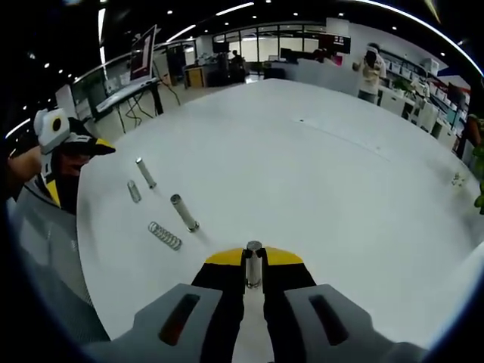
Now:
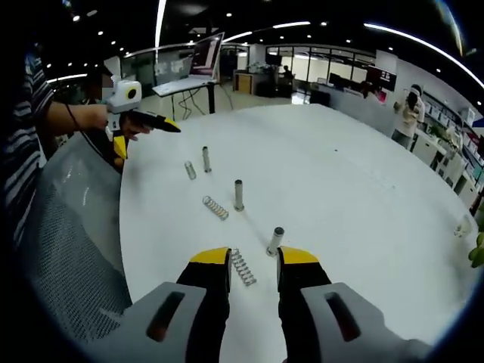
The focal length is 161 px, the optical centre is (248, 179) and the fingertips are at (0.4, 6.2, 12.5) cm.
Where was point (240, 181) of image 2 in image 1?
[178, 197]
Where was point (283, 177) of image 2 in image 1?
[243, 168]
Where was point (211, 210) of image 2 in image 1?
[160, 240]
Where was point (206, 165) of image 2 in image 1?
[149, 180]
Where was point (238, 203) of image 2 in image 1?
[189, 223]
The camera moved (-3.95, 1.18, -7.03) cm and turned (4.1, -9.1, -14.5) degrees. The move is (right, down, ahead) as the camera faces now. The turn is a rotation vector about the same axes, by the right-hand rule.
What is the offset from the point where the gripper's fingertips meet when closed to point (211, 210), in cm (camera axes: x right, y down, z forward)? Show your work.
Same point in image 1: (160, 240)
Lens distortion: too large to triangulate
Estimated depth ≈ 25.6 cm
Right of the camera ≈ -6.1 cm
Down from the camera ≈ 5.2 cm
Offset = (right, down, depth) - fingertips = (-6.1, 5.2, 25.6) - (0.4, 6.2, 12.5) = (-6.5, -1.0, 13.1) cm
If I closed now, would that point be between the fingertips? no
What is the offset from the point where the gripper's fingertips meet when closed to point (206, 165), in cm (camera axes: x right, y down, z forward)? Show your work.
Same point in image 1: (149, 180)
Lens distortion: too large to triangulate
Estimated depth ≈ 32.9 cm
Right of the camera = (x - centre x) · depth / focal length = (206 - 248) · 32.9 / 161 = -8.6 cm
Down from the camera = (y - centre y) · depth / focal length = (165 - 179) · 32.9 / 161 = -2.9 cm
Offset = (right, down, depth) - fingertips = (-8.6, -2.9, 32.9) - (0.4, 6.2, 12.5) = (-9.0, -9.1, 20.4) cm
If I closed now, would that point be between the fingertips? no
